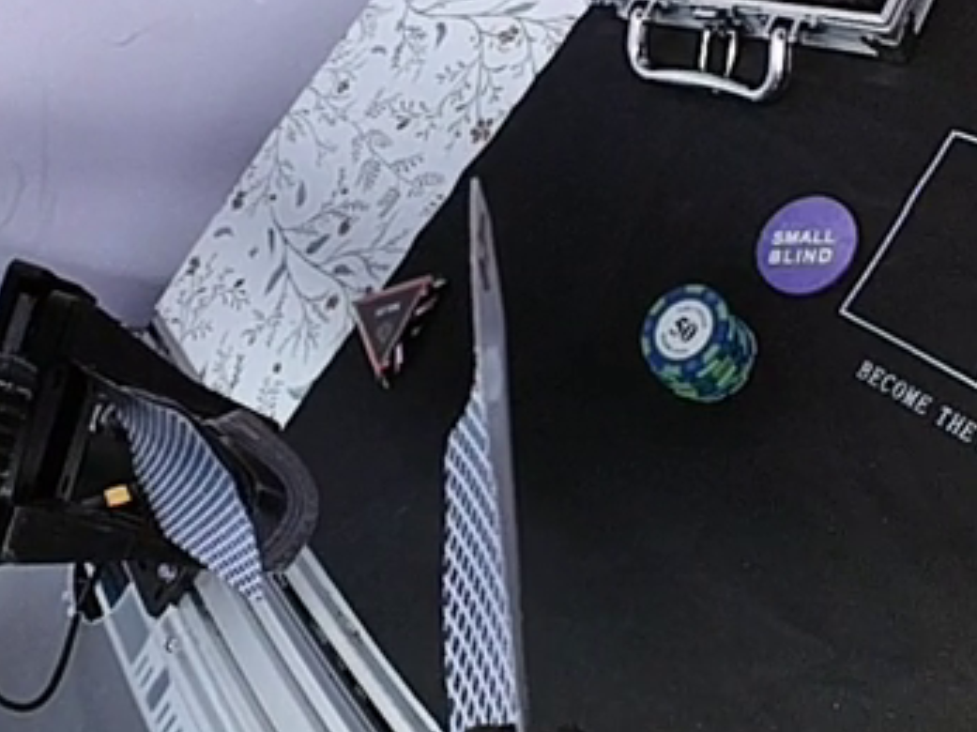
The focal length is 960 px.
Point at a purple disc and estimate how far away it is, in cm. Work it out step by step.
Location: (806, 249)
Edges: (770, 283), (844, 209)
Size in the image = √((844 − 770)² + (283 − 209)²) = 105 px
True size ≈ 4.6 cm
Depth = focal length × true size / size in the image = 960 × 4.6 / 105 = 42.1 cm
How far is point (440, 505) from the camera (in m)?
0.465
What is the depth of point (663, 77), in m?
0.492
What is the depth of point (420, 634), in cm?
43.4
